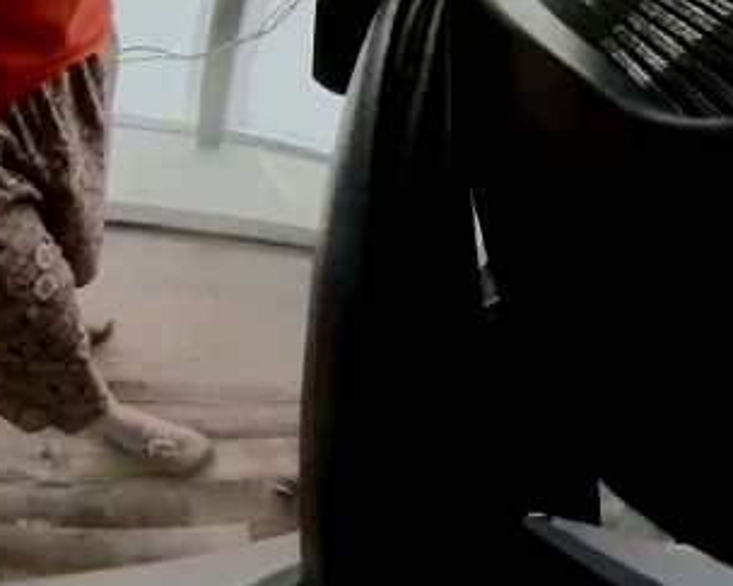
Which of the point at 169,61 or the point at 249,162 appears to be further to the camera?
the point at 249,162

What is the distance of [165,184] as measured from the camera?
106.5 centimetres

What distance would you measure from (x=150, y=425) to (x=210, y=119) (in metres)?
0.86

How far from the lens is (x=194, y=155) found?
44.82 inches

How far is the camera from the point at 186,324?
1.00 metres

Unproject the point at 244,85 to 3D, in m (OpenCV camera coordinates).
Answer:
(-0.403, -0.640, 1.097)

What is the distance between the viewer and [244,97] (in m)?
1.13

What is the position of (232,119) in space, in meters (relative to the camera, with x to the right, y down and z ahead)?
(-0.458, -0.566, 1.181)

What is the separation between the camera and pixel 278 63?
1068 mm

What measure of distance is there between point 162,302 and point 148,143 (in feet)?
1.68

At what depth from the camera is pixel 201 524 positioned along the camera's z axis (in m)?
0.77

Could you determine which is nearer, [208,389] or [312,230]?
[208,389]

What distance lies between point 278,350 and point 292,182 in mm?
556

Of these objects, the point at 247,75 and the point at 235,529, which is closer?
the point at 235,529

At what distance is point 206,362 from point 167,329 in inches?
5.50

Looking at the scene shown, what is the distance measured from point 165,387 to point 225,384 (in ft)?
0.50

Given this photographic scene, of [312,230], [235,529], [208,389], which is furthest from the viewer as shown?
[312,230]

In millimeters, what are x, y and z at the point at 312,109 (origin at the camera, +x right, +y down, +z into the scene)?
(-204, -620, 1220)

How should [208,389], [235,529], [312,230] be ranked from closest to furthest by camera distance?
1. [235,529]
2. [208,389]
3. [312,230]

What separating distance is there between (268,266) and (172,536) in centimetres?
77.4

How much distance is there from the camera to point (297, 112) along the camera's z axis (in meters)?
1.22

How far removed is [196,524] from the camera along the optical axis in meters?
0.77

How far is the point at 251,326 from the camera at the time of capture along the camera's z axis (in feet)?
3.48
